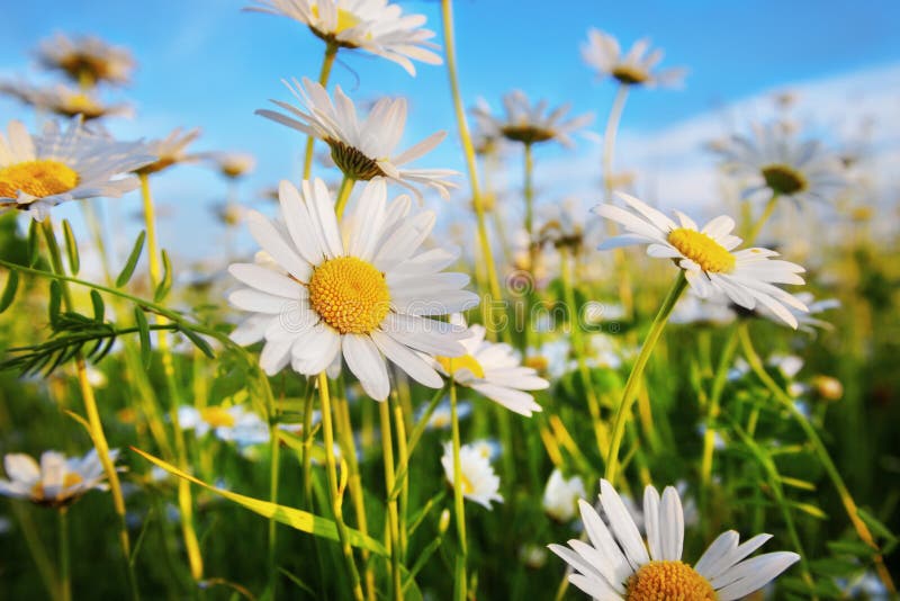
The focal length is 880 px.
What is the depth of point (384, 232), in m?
0.167
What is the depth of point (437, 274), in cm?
16.1
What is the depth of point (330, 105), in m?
0.162
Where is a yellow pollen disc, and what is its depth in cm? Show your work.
Pixel: (350, 295)
Edges: (315, 270), (384, 317)
Size in pixels = √((384 − 315)² + (317 − 270)²) = 83 px
True size ≈ 1.5 cm
Distance from the camera = focal length × true size ÷ size in pixels = 880 × 1.5 ÷ 83 = 15.9 cm
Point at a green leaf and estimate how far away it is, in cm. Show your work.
Pixel: (278, 512)
Edges: (132, 449), (386, 553)
Size in pixels = √((386 − 132)² + (553 − 449)²) = 274 px
True size ≈ 4.9 cm
Distance from the camera = focal length × true size ÷ size in pixels = 880 × 4.9 ÷ 274 = 15.7 cm
